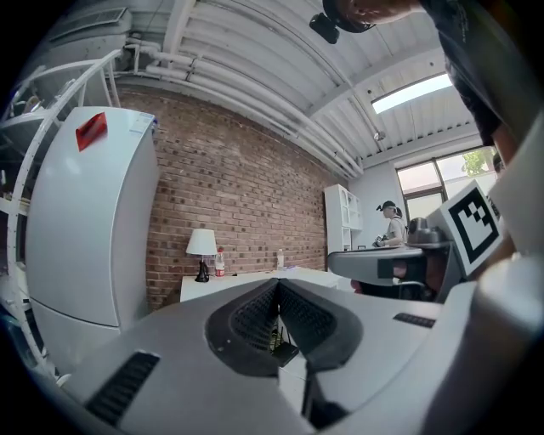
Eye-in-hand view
If I'm looking through this camera, how far away is the spot at (375, 170) (m)? No need to be exact. -> 2.4 m
Calculate the distance from the spot at (375, 170) to the spot at (181, 159). Report lengths in m. No need to be exact. -> 3.5 m
How far is the spot at (299, 113) from me, looking through this camera (m)? No need to be exact. -> 1.3 m
From the camera, how far is the spot at (181, 159) (m)? No need to be exact. -> 0.9 m
Camera distance of the spot at (285, 165) (m)? No need to be exact. -> 1.6 m
From the spot at (291, 109), how far is the spot at (314, 261) (m)? No need to be exact. -> 1.9 m
Along the viewing direction, how far away is the spot at (291, 109) (m)? No need to be exact. -> 1.2 m
For this image, determine the depth of the spot at (314, 261). Report lengths in m. No need to be exact. -> 1.7 m
